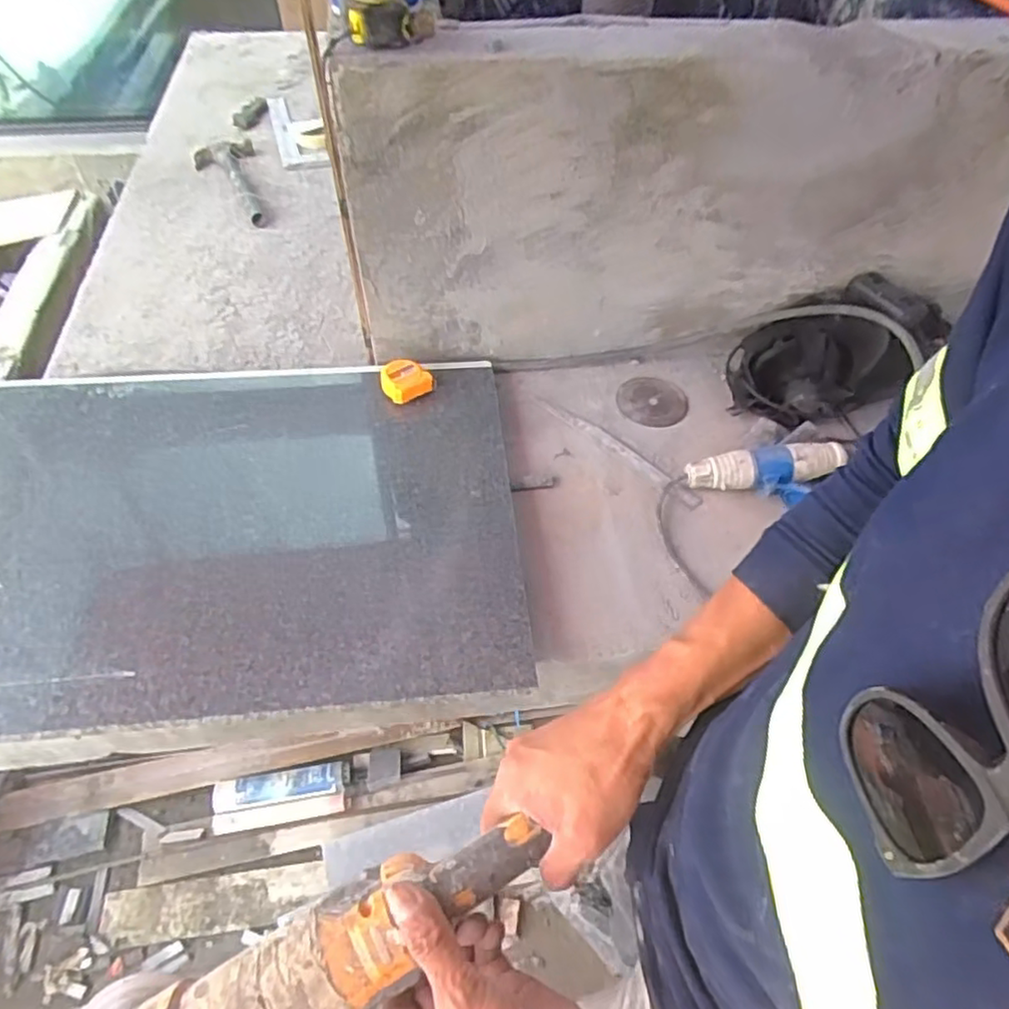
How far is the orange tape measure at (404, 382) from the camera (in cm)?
87.0
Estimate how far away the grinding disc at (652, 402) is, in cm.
93.2
